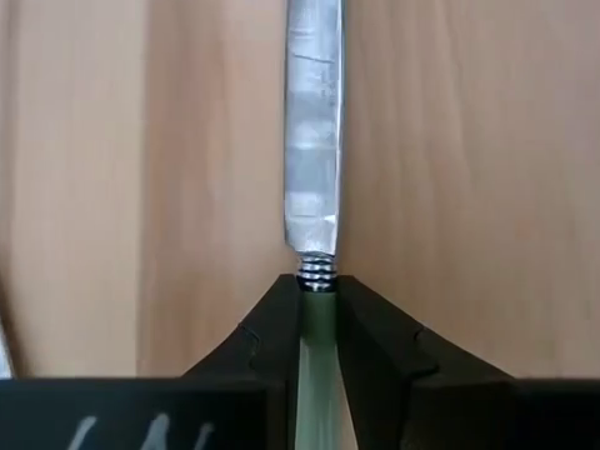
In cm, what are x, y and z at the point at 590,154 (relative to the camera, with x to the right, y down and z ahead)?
(6.7, -1.6, 9.7)

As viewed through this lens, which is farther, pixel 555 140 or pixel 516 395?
pixel 555 140

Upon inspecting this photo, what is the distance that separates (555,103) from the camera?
98 millimetres

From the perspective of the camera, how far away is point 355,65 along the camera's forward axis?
0.100 m

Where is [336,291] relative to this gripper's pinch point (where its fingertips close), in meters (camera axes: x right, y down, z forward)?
(0.005, -0.004, -0.011)

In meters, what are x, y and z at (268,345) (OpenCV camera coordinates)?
(-0.005, 0.020, 0.067)

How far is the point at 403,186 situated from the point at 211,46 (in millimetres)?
60

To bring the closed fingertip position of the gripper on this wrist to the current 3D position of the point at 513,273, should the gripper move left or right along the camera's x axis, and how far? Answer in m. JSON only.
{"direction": "right", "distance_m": 0.045}

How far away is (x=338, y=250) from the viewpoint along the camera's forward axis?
0.100m

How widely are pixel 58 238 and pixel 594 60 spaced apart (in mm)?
139

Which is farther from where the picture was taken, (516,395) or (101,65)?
(101,65)

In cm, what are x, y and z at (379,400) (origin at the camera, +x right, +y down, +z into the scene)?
(1.4, 3.1, 7.1)

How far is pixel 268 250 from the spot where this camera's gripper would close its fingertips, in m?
0.021

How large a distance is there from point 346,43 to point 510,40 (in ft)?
0.127

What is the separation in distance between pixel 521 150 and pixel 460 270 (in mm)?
31

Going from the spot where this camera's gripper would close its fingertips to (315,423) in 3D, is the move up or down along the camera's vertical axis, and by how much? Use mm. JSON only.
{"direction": "down", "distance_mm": 28}

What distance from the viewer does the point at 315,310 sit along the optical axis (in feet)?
0.314

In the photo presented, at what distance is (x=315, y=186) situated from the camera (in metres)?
0.096

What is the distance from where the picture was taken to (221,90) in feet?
0.332

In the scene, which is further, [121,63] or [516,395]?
[121,63]

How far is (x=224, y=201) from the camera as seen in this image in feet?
0.329

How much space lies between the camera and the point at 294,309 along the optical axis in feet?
0.272

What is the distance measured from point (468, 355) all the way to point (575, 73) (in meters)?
0.076

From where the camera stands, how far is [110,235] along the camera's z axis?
101mm
